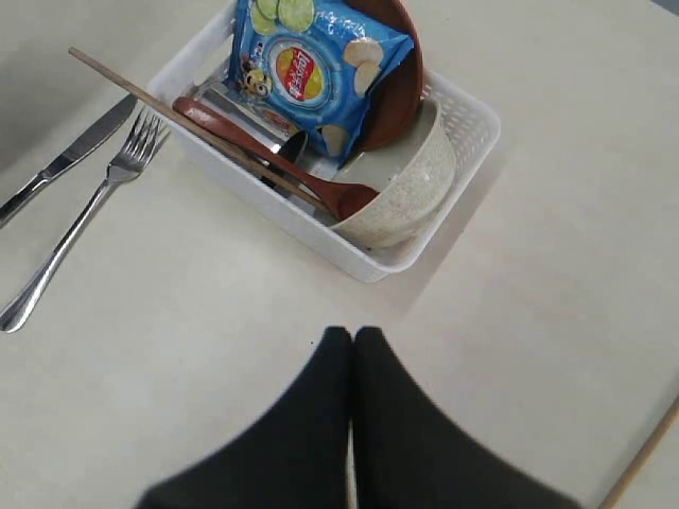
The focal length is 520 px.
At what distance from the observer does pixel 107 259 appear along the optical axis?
41.2 centimetres

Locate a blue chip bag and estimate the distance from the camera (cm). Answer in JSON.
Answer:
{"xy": [313, 64], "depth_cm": 37.7}

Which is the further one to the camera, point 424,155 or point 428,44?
point 428,44

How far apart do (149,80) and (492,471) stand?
468 mm

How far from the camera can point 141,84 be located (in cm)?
45.9

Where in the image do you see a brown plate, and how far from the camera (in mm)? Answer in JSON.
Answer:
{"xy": [398, 86], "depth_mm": 382}

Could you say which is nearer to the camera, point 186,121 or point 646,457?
point 186,121

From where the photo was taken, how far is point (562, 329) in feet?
1.392

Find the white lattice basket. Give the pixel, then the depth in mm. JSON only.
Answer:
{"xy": [319, 227], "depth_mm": 345}

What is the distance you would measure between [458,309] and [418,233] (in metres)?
0.094

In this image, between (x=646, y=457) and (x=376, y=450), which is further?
(x=646, y=457)

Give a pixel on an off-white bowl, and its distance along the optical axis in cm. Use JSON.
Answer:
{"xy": [408, 195], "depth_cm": 33.5}

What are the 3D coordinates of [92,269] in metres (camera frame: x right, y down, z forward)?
(-0.191, 0.029, 0.409)

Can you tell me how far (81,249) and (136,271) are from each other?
4.7 cm

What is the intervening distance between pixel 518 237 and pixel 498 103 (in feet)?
0.423

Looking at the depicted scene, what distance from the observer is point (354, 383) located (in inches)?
3.73

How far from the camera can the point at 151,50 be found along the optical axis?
47.1 centimetres

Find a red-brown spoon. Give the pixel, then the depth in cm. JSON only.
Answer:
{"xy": [277, 163], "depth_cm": 37.3}

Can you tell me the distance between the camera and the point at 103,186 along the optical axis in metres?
0.427

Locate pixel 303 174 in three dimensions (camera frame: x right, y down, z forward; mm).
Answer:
(-25, -43, 378)

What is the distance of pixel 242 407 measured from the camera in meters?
0.388

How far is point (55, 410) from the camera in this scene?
0.377 meters
